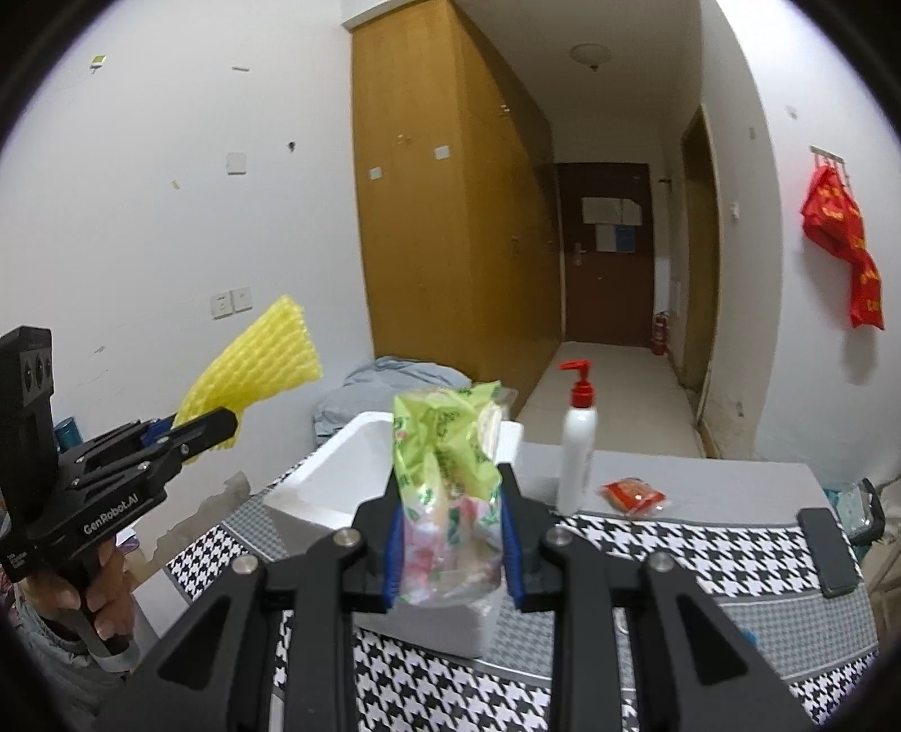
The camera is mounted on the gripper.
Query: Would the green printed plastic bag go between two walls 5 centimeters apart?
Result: yep
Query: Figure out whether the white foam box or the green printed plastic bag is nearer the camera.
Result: the green printed plastic bag
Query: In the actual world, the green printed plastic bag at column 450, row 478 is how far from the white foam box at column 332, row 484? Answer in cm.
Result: about 23.2 centimeters
